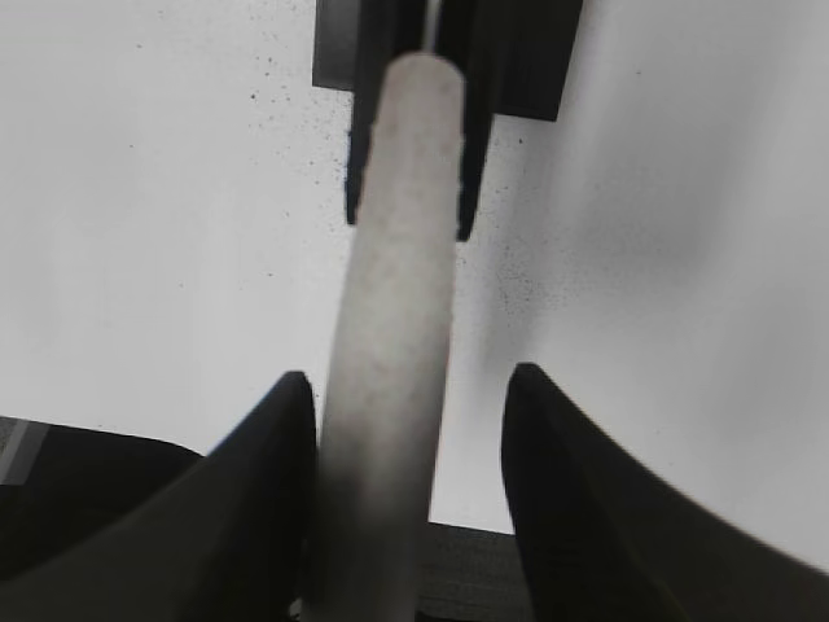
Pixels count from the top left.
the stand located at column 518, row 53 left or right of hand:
Right.
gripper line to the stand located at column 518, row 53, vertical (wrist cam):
Up: 5.8 centimeters.
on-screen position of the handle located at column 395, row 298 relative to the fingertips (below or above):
Above.
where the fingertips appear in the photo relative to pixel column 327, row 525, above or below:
Above.
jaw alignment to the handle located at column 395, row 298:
Left: 0.2 centimeters, up: 4.1 centimeters.
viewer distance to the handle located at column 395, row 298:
7.5 centimeters.
